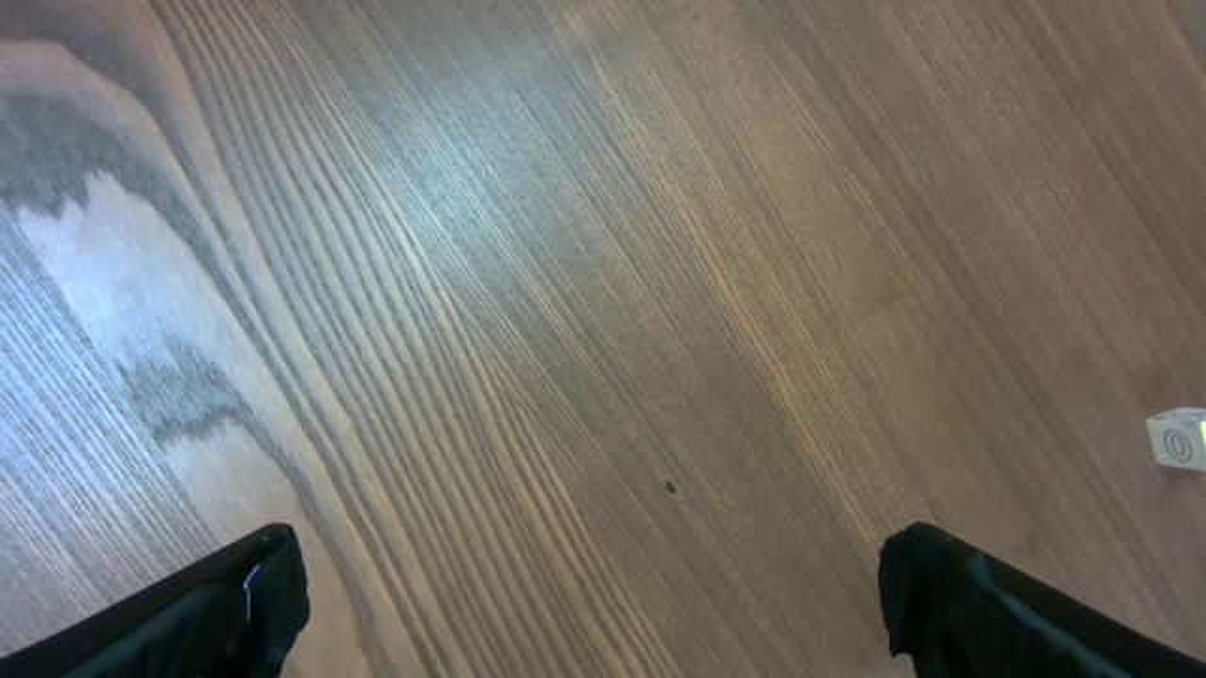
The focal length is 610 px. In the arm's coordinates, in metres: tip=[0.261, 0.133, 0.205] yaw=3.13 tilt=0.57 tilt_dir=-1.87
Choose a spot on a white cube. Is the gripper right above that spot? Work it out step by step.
White cube: at (1174, 426)
Going straight down, the gripper lands at: (524, 442)
Offset right in the picture ≈ 0.387 m
Offset up in the picture ≈ 0.006 m
Picture right, in the arm's axes = (cos(yaw), sin(yaw)) = (cos(3.13), sin(3.13)) = (-1.000, 0.012)
Picture up, in the arm's axes = (-sin(yaw), cos(yaw)) = (-0.012, -1.000)
Move = offset right * picture right + offset up * picture up = 0.387 * (-1.000, 0.012) + 0.006 * (-0.012, -1.000) = (-0.387, -0.001) m
Goal = tip + move = (0.261, 0.133) + (-0.387, -0.001) = (-0.126, 0.132) m
Distance to move = sqrt((-0.387)^2 + (-0.001)^2) = 0.387 m
Lined up (within 0.02 m)? 0.387 >= 0.02, so no
